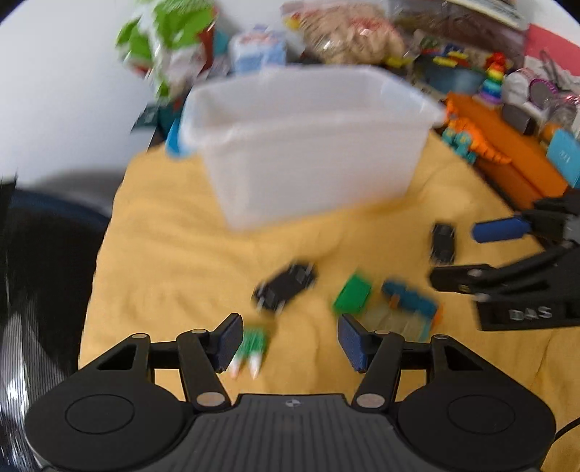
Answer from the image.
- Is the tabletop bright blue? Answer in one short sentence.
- No, it is a light wood colour.
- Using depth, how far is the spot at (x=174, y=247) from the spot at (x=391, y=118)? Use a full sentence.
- The direct distance between the spot at (x=174, y=247) and the spot at (x=391, y=118) works out to 0.262 m.
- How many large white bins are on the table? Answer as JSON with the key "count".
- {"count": 1}
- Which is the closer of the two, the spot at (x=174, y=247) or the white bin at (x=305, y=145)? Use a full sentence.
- Between the white bin at (x=305, y=145) and the spot at (x=174, y=247), the nearer to the camera turns out to be the white bin.
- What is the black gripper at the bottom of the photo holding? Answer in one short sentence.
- It is not holding anything.
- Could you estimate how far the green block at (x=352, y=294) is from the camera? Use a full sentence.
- In this image, the depth of the green block at (x=352, y=294) is roughly 0.216 m.
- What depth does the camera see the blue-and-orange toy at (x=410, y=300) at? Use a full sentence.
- The depth of the blue-and-orange toy at (x=410, y=300) is 0.219 m.
